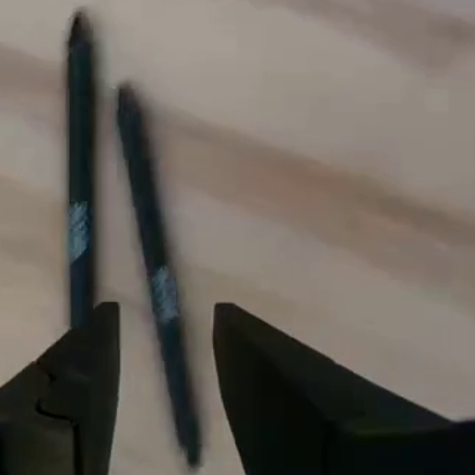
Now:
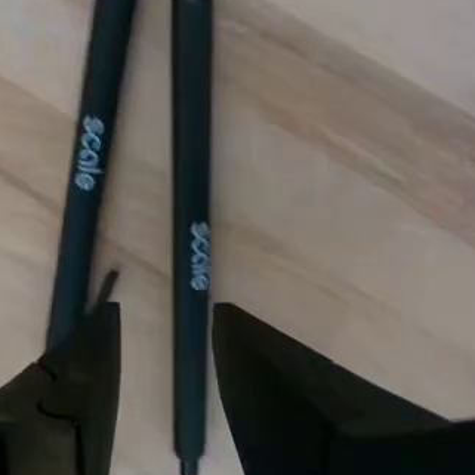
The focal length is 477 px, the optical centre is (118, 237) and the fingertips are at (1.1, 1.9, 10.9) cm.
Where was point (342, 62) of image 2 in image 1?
[241, 145]
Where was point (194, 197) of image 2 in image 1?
[153, 243]
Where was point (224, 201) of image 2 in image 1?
[181, 247]
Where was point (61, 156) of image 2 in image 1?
[64, 235]
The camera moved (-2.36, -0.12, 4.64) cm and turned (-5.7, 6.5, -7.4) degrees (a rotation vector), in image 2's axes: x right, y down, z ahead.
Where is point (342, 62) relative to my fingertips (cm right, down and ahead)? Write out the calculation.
Same point in image 1: (241, 145)
Lens distortion: small
With the camera's turn undone = (241, 145) rotated by (5.7, -6.5, 7.4) degrees = (201, 111)
Shift in x = 201 - 342 = -141 px
Pixels from centre = 201 - 118 = 83 px
Depth = (focal length × move right - pixels from centre × move ahead) / shift = (477 × (-2.36) - 83 × 4.64) / (-141) = (-1125.72 - 385.12) / (-141) = -1510.84 / (-141) = 10.7 cm
Right of the camera = (x - centre x) × depth / focal length = (342 - 118) × 10.7 / 477 = 5.0 cm
Down from the camera = (y - centre y) × depth / focal length = (62 - 237) × 10.7 / 477 = -3.9 cm
From the fingertips = (right, down, depth) - fingertips = (5.0, -3.9, 10.7) - (1.1, 1.9, 10.9) = (3.9, -5.8, -0.2) cm
Between the fingers? no
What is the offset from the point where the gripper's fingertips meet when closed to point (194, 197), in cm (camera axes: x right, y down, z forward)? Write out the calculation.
Same point in image 1: (153, 243)
Lens distortion: small
With the camera's turn undone = (153, 243) rotated by (5.7, -6.5, 7.4) degrees = (101, 197)
Shift in x = 101 - 194 = -93 px
Pixels from centre = 101 - 118 = -17 px
Depth = (focal length × move right - pixels from centre × move ahead) / shift = (477 × (-2.36) - (-17) × 4.64) / (-93) = (-1125.72 - (-78.88)) / (-93) = -1046.84 / (-93) = 11.3 cm
Right of the camera = (x - centre x) × depth / focal length = (194 - 118) × 11.3 / 477 = 1.8 cm
Down from the camera = (y - centre y) × depth / focal length = (197 - 237) × 11.3 / 477 = -0.9 cm
From the fingertips = (right, down, depth) - fingertips = (1.8, -0.9, 11.3) - (1.1, 1.9, 10.9) = (0.7, -2.8, 0.4) cm
Between the fingers? no
